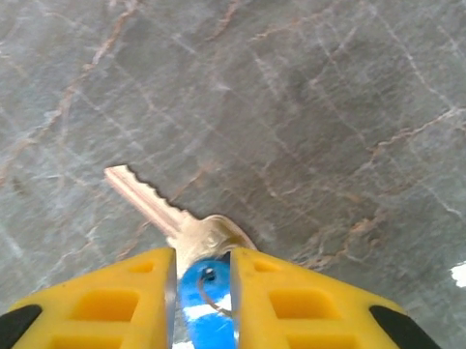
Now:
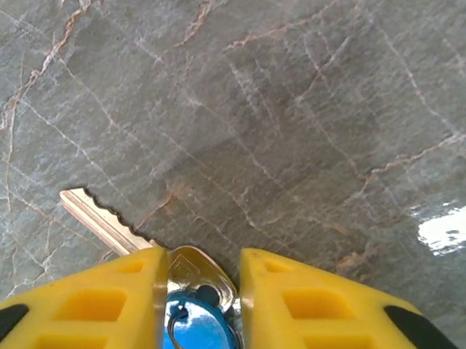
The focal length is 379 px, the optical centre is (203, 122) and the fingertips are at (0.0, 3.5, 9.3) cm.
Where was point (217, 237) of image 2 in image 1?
[242, 206]
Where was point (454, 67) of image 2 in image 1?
[449, 49]
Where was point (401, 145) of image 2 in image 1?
[404, 120]
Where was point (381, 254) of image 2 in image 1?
[389, 220]
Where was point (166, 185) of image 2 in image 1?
[198, 160]
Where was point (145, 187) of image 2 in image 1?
[179, 163]
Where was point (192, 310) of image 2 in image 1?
[219, 273]
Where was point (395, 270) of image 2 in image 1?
[403, 234]
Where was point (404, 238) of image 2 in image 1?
[410, 204]
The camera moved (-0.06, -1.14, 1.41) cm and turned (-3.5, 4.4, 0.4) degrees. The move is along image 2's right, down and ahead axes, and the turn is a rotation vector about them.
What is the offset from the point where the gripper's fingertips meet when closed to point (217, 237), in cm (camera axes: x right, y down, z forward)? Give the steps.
In image 1: (242, 206)
Lens distortion: small
Without the rotation = (242, 206) rotated by (3.5, -4.4, -0.4) degrees = (213, 181)
Disparity in y = 181 − 237 = -56 px
Pixels from centre = 181 − 122 = 59 px
Depth = (focal length × move down − pixels from centre × move ahead) ÷ disparity = (379 × (-1.14) − 59 × 1.41) ÷ (-56) = (-432.06 − 83.19) ÷ (-56) = -515.25 ÷ (-56) = 9.2 cm
Right of the camera = (x − centre x) × depth ÷ focal length = (217 − 203) × 9.2 ÷ 379 = 0.3 cm
Down from the camera = (y − centre y) × depth ÷ focal length = (237 − 122) × 9.2 ÷ 379 = 2.8 cm
Offset = (right, down, depth) − fingertips = (0.3, 2.8, 9.2) − (0.0, 3.5, 9.3) = (0.3, -0.7, -0.1) cm
If I closed now, would that point be between the fingertips? yes
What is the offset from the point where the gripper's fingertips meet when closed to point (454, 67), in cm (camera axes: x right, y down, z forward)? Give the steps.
In image 1: (449, 49)
Lens distortion: small
Without the rotation = (449, 49) rotated by (3.5, -4.4, -0.4) degrees = (412, 27)
Disparity in x = 412 − 454 = -42 px
Pixels from centre = 412 − 203 = 209 px
Depth = (focal length × move right − pixels from centre × move ahead) ÷ disparity = (379 × (-0.06) − 209 × 1.41) ÷ (-42) = (-22.74 − 294.69) ÷ (-42) = -317.43 ÷ (-42) = 7.6 cm
Right of the camera = (x − centre x) × depth ÷ focal length = (454 − 203) × 7.6 ÷ 379 = 5.0 cm
Down from the camera = (y − centre y) × depth ÷ focal length = (67 − 122) × 7.6 ÷ 379 = -1.1 cm
Offset = (right, down, depth) − fingertips = (5.0, -1.1, 7.6) − (0.0, 3.5, 9.3) = (5.0, -4.6, -1.7) cm
If I closed now, would that point be between the fingertips? no
